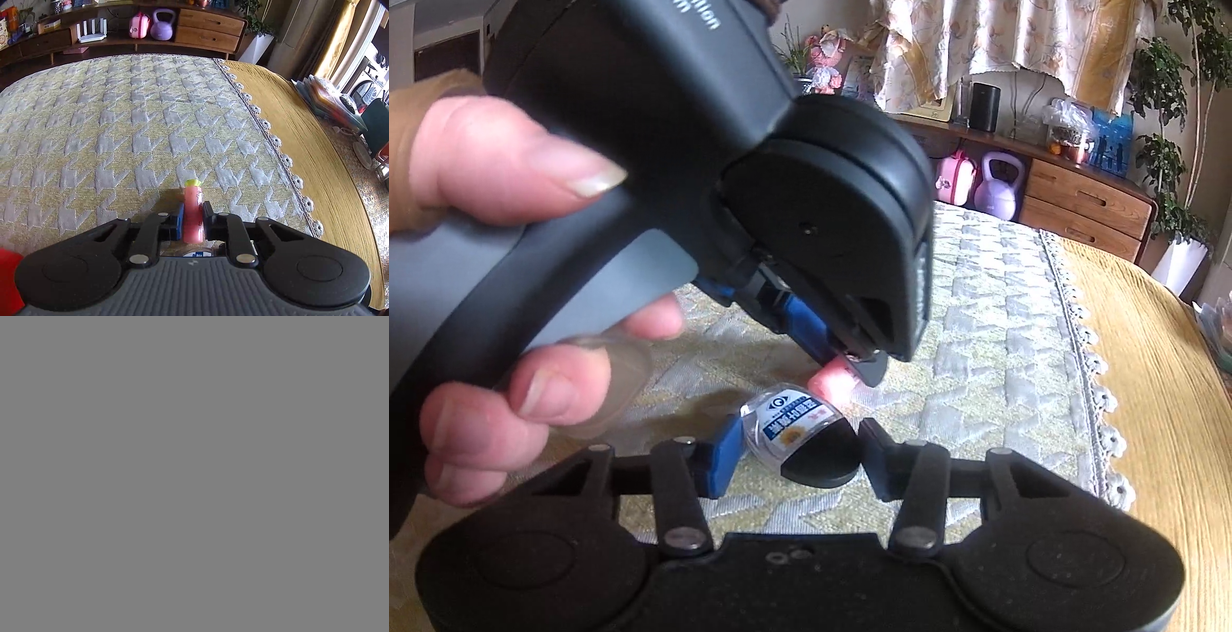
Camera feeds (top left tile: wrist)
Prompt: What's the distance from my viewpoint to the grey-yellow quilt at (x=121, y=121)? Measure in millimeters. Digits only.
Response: 214

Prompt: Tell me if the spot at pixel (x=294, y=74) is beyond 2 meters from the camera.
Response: no

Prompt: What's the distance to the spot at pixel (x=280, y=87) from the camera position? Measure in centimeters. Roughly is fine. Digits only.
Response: 36

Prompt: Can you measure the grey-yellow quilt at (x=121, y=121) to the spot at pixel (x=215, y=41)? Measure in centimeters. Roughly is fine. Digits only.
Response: 132

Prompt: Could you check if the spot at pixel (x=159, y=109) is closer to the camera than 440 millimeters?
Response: yes

